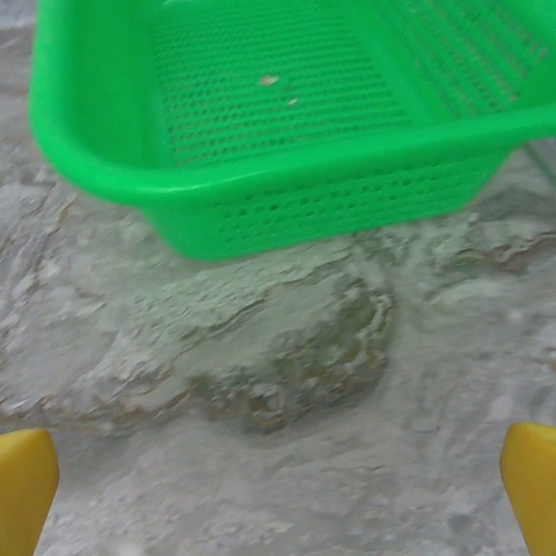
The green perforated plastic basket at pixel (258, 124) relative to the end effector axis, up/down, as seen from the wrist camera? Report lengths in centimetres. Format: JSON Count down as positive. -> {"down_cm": -3.4}
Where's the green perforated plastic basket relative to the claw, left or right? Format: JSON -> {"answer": "left"}
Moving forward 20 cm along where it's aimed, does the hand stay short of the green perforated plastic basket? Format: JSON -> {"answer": true}
